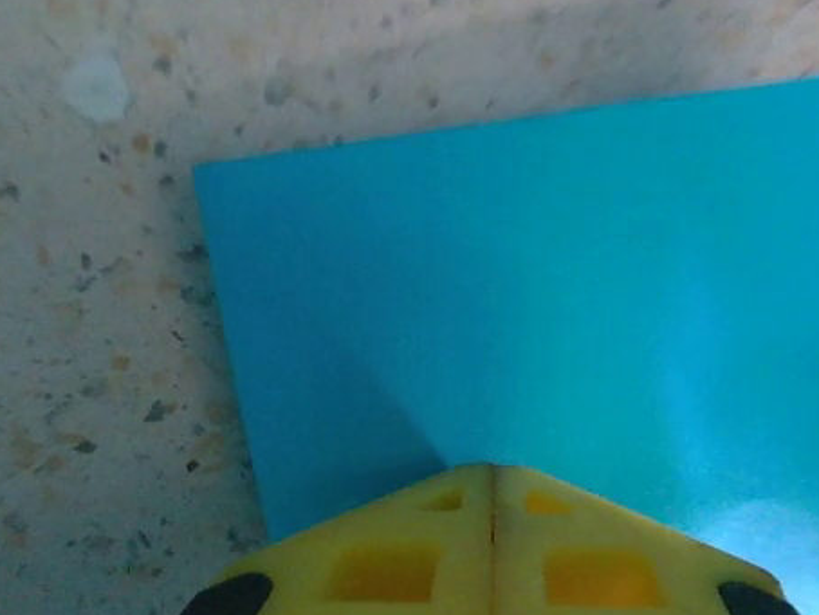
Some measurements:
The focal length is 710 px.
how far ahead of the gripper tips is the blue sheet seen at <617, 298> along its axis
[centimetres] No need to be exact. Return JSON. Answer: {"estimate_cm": 3}
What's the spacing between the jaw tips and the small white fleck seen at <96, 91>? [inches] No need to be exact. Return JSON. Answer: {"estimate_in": 3}
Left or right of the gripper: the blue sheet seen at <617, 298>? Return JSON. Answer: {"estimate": "right"}
